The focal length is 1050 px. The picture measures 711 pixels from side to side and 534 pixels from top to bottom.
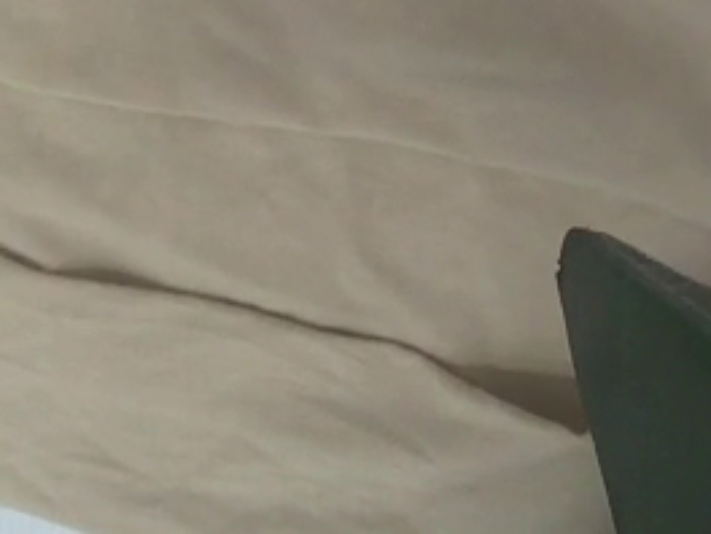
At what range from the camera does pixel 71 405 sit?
29.0cm

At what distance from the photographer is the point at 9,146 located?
23.6 centimetres

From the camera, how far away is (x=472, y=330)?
0.819 feet

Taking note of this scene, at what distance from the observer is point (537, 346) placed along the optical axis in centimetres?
24.9

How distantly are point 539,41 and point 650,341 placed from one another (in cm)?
9.4

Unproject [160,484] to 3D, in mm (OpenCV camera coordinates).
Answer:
(-56, 61, 306)

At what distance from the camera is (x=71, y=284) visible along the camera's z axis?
0.852 ft

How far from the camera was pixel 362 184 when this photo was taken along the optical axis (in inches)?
8.97

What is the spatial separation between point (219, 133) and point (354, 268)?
0.147 feet

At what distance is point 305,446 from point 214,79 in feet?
0.362

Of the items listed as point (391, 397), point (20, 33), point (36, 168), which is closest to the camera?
point (20, 33)

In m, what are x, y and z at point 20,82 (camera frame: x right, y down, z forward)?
(-0.074, -0.041, 0.224)

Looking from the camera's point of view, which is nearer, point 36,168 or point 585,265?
point 585,265

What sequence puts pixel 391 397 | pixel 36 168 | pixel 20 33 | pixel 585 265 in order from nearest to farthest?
pixel 585 265 < pixel 20 33 < pixel 36 168 < pixel 391 397

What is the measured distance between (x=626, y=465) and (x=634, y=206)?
98mm

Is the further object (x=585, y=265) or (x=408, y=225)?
(x=408, y=225)

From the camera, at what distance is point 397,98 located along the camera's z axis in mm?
213

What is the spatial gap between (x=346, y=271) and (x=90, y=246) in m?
0.063

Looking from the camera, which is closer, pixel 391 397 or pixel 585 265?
pixel 585 265

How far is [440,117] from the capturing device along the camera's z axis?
0.214m

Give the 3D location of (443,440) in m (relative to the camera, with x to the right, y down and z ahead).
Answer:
(0.021, 0.043, 0.274)

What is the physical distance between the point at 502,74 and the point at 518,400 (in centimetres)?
8.9

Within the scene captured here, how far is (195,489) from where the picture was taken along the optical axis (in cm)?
30.5
